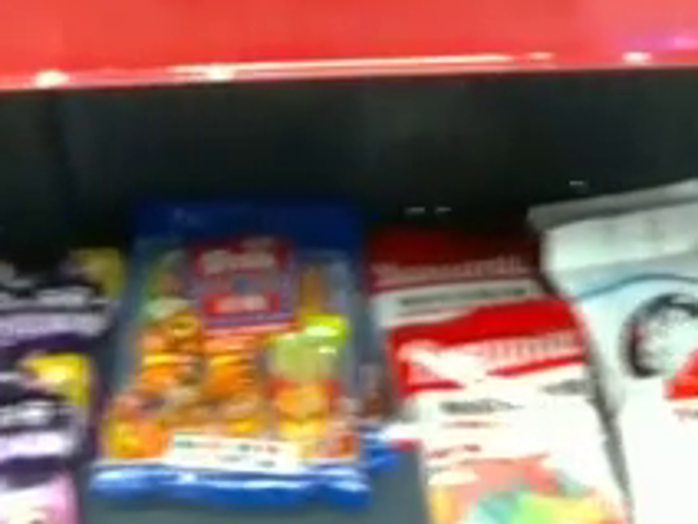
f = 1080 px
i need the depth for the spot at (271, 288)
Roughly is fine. 0.70 m
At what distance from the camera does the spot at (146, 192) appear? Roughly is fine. 0.75 m
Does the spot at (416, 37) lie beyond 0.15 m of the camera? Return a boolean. true
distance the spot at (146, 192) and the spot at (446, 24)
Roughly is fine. 0.47 m
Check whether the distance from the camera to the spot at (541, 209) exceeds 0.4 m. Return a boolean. true
